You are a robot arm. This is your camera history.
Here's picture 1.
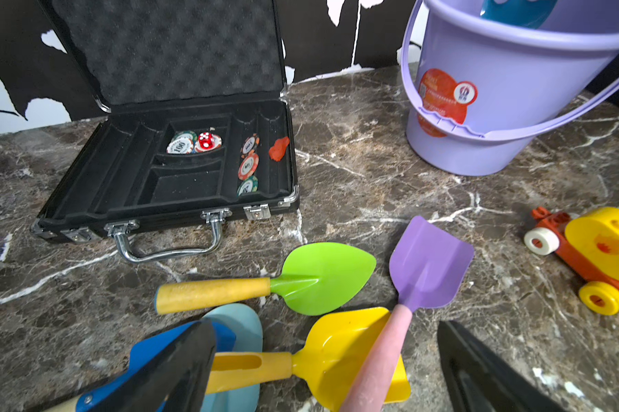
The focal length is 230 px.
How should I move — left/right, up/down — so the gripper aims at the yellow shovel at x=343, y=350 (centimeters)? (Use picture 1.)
1.8 cm right / 12.7 cm down
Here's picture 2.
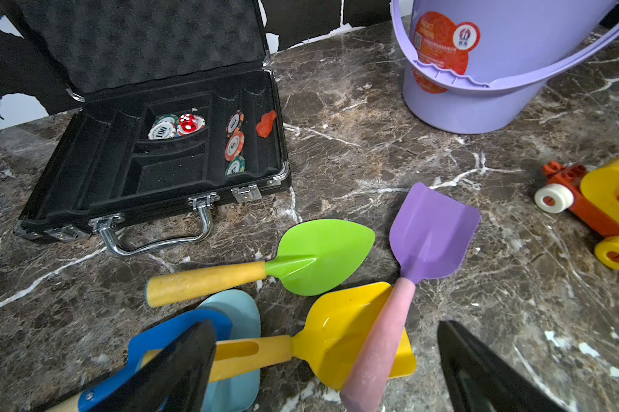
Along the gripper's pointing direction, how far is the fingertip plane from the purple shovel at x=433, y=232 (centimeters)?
13.8 cm
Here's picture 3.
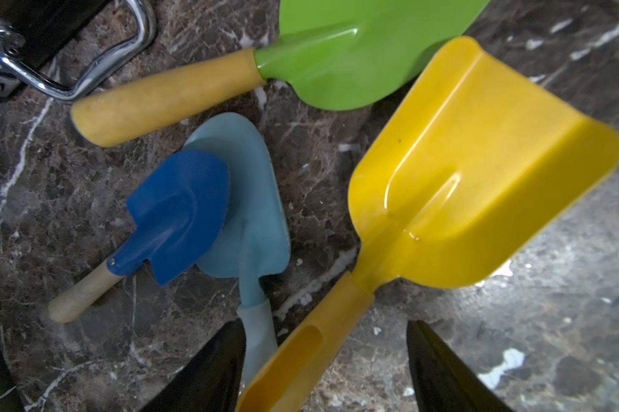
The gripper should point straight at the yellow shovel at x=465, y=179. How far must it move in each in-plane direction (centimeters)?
6.1 cm right / 5.0 cm up
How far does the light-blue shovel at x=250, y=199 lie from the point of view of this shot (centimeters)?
12.2 cm
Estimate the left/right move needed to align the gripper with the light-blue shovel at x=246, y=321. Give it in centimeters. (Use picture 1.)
7.4 cm left
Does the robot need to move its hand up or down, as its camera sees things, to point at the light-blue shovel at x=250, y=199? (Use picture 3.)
Up
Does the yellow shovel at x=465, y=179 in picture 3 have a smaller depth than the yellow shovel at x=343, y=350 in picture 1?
Yes
